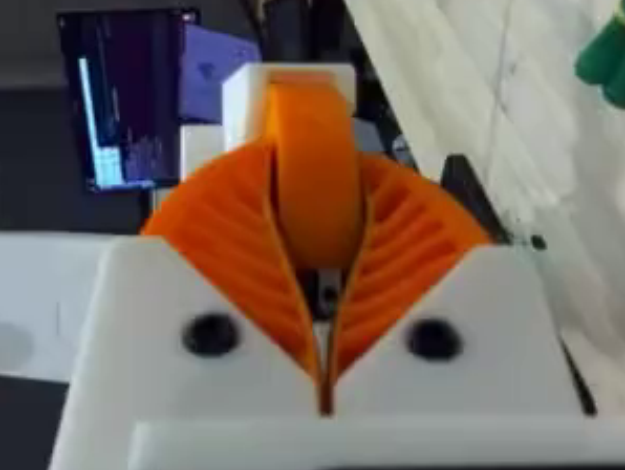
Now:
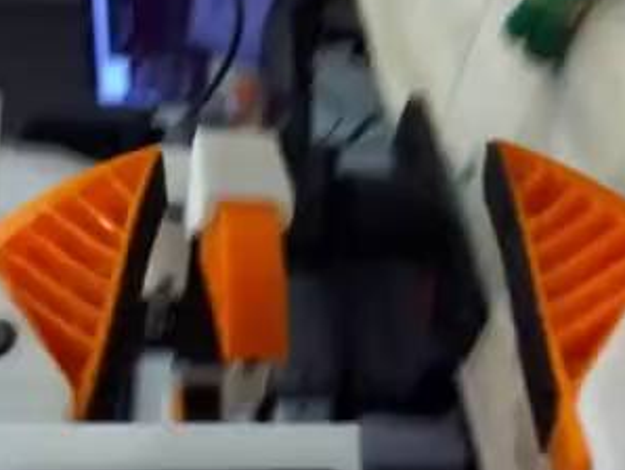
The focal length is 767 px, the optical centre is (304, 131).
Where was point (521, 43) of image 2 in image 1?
[597, 78]
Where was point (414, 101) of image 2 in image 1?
[453, 165]
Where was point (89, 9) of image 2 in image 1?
[77, 89]
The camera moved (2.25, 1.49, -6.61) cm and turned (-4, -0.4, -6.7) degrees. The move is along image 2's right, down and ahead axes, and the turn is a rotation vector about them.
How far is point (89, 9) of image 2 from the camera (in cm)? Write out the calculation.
Same point in image 1: (77, 89)
Lens distortion: small
Without the rotation = (77, 89) rotated by (4, 0.4, 6.7) degrees = (91, 9)
Shift in x = 91 - 89 = 2 px, too small to triangulate
Estimated depth: about 222.3 cm
